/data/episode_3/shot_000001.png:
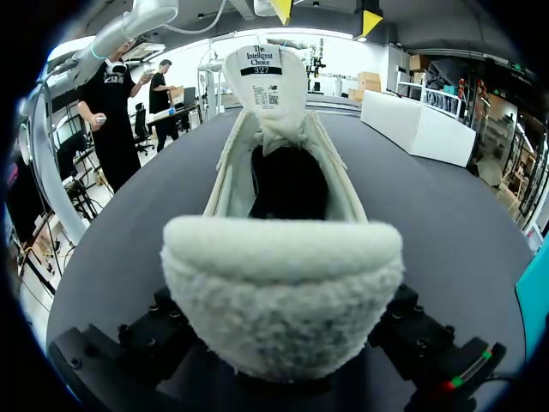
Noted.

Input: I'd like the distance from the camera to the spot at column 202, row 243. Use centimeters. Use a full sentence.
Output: The camera depth at the spot at column 202, row 243 is 4.0 centimeters.
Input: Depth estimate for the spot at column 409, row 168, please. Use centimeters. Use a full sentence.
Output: The estimated depth of the spot at column 409, row 168 from the camera is 31.3 centimeters.
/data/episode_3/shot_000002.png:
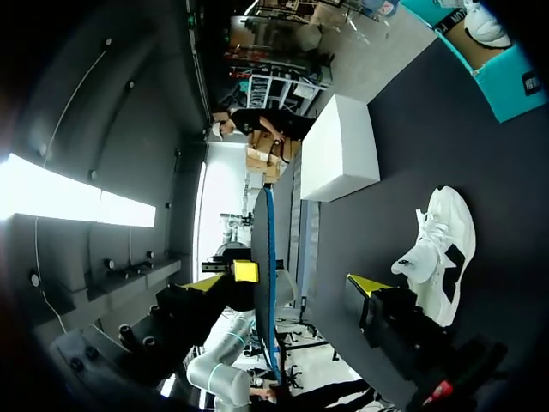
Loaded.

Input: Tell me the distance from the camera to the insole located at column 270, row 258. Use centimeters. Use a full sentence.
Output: Along the camera's viewing axis, the insole located at column 270, row 258 is 14.4 centimeters out.
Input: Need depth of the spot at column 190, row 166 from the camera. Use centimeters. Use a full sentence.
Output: The spot at column 190, row 166 has a depth from the camera of 438.7 centimeters.
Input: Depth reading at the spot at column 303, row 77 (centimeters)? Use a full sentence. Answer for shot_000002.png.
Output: Relative to the camera, the spot at column 303, row 77 sits at a depth of 260.6 centimeters.
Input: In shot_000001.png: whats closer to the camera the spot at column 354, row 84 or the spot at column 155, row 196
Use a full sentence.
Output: From the camera's viewpoint, the closer of the spot at column 354, row 84 and the spot at column 155, row 196 is the spot at column 155, row 196.
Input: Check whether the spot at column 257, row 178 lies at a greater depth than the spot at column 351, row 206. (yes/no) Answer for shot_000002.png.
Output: Yes.
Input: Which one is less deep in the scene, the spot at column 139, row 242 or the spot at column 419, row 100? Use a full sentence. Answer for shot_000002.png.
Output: Between the spot at column 139, row 242 and the spot at column 419, row 100, the lens is nearest to the spot at column 419, row 100.
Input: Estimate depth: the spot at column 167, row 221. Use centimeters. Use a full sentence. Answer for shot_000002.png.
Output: The spot at column 167, row 221 sits 402.1 centimeters from the camera.
